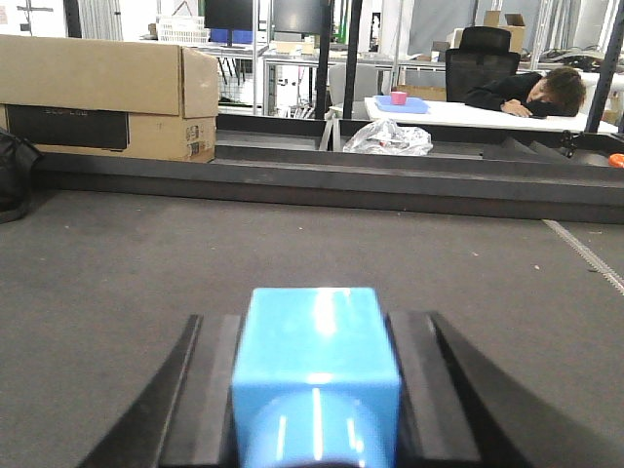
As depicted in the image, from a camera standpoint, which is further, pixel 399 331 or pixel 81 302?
pixel 81 302

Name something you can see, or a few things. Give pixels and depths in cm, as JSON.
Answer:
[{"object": "edge rail", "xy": [390, 186], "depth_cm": 91.4}, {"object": "plastic bag", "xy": [390, 139], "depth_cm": 156.0}]

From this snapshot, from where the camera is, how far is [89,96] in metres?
0.91

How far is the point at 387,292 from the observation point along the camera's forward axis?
2.184 ft

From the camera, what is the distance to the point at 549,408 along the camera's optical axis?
7.8 centimetres

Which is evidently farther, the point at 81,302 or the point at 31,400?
the point at 81,302

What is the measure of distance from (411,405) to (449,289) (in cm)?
63.1

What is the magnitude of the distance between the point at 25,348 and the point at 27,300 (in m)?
0.10

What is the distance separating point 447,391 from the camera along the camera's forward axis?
0.280 feet

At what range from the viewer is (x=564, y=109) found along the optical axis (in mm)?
2109

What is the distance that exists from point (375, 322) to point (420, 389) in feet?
0.06

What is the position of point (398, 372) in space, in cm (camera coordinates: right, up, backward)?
(1.5, -2.7, -8.5)

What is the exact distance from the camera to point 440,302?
65.1cm

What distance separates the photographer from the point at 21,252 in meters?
0.72

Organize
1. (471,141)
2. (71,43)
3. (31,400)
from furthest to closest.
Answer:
1. (471,141)
2. (71,43)
3. (31,400)

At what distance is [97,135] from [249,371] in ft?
3.14

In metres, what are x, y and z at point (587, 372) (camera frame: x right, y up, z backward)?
(0.303, -0.170, -0.535)

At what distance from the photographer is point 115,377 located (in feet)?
1.62
